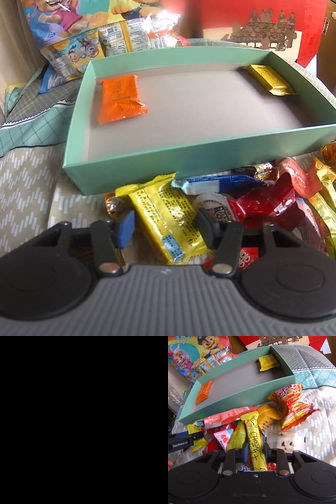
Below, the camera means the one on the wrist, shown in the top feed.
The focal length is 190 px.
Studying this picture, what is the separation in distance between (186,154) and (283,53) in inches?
23.15

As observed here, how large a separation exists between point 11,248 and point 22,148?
162mm

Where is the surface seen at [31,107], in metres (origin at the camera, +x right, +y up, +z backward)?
(-0.300, 0.133, -0.330)

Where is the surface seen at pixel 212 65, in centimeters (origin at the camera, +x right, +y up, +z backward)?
(9.2, 20.8, -34.2)

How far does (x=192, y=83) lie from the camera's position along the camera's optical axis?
1.051 feet

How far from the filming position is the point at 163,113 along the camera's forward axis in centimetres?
27.3

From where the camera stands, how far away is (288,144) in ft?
0.665

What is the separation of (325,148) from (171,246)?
24.5 centimetres

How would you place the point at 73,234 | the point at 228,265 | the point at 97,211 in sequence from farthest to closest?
the point at 97,211 → the point at 73,234 → the point at 228,265

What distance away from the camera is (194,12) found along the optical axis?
35.8cm

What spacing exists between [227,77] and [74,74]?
0.323m

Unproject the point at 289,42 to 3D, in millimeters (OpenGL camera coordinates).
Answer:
(393, 401, -428)

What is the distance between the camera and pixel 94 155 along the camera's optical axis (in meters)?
0.233

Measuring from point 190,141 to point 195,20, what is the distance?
0.370 m

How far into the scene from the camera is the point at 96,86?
12.41 inches

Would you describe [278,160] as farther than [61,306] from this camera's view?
Yes

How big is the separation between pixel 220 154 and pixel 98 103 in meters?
0.215

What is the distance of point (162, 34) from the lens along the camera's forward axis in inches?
13.72

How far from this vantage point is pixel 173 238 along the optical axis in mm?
141

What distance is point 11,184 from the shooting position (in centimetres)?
22.0

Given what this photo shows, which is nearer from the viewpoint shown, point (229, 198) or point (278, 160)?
point (229, 198)

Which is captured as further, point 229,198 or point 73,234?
point 229,198

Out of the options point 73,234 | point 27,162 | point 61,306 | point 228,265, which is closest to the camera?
point 61,306
